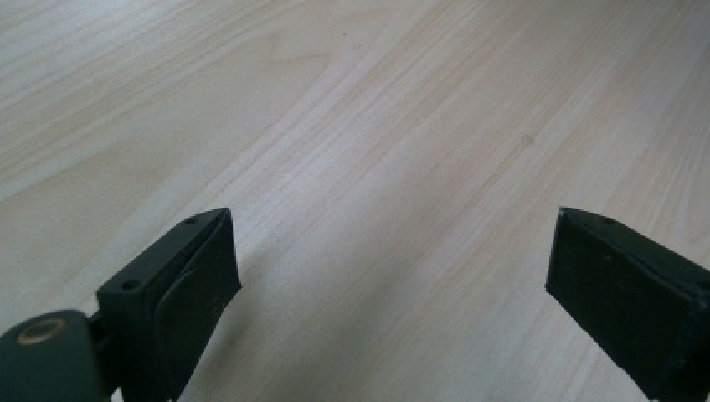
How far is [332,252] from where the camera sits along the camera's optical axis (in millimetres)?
127

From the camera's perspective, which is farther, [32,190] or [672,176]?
[672,176]

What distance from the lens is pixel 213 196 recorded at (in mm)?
125

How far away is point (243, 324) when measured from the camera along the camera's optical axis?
114 millimetres

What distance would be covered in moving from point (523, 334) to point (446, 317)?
1.17 inches

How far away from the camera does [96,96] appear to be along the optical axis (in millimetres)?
129

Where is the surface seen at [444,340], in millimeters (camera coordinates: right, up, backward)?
(31, -48, -124)

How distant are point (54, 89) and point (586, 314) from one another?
17.7 centimetres

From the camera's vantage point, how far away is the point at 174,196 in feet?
0.40

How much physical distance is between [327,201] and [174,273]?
70mm

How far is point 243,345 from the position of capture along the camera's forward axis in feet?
0.37

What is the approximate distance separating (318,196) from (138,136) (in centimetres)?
6.7

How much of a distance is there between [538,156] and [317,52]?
0.344ft

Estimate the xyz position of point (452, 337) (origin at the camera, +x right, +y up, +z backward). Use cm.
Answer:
(3.4, -4.7, -12.5)

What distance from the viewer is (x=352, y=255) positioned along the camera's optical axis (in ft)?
0.42

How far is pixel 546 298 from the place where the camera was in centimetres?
13.6

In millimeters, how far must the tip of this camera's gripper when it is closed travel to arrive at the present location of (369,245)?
19

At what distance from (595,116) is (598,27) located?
6.1cm

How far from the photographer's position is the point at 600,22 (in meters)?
0.20

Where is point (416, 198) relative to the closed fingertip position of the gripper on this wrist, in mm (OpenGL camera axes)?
(14, 9, -26)

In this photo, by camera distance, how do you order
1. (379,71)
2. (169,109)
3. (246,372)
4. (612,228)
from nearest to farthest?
(612,228), (246,372), (169,109), (379,71)

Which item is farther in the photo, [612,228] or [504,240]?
[504,240]

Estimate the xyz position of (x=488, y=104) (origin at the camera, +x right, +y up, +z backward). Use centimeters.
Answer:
(5.9, 4.3, -16.2)

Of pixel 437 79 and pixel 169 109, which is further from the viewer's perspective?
pixel 437 79

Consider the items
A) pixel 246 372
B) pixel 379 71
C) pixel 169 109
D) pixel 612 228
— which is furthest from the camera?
pixel 379 71

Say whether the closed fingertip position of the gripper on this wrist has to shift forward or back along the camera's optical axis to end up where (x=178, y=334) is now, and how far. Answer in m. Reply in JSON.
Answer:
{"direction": "back", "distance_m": 0.046}

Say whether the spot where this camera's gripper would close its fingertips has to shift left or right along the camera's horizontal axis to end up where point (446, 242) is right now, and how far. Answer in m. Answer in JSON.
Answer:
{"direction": "right", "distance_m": 0.025}
